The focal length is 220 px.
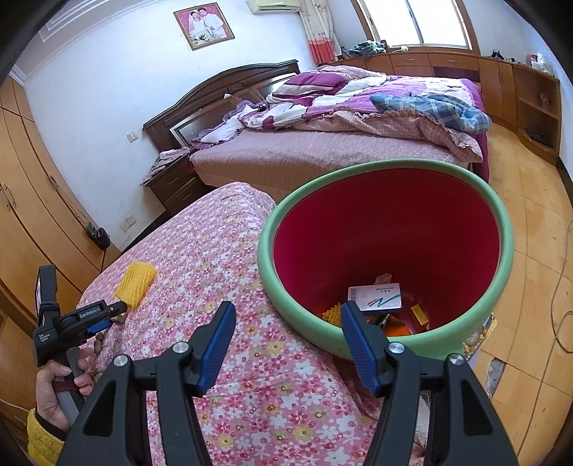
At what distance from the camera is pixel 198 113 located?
67.55 inches

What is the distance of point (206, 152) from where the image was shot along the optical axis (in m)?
1.50

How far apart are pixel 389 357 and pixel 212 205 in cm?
39.6

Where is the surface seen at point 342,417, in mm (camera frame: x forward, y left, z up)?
(105, -35, -105)

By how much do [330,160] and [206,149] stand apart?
138.7 centimetres

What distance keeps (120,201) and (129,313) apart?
196.8 cm

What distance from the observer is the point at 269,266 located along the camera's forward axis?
0.18 meters

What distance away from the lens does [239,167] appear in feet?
3.56

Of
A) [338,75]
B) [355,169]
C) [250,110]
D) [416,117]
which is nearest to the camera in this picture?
[355,169]

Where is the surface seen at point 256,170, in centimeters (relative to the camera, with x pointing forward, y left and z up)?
(97.2, 14.4, 36.5)

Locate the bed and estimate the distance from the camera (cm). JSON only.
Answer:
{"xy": [322, 151], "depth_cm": 68.0}

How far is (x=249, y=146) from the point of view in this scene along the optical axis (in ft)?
3.53

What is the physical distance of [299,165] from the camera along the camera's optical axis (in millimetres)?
743

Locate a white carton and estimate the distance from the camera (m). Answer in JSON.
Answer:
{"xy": [376, 296], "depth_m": 0.327}

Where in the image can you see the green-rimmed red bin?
(501,229)

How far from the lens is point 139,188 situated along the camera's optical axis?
1.70m

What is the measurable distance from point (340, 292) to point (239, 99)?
233.2 cm

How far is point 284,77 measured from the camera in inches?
85.67

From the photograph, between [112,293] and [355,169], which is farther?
[112,293]

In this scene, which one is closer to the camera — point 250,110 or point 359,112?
point 359,112
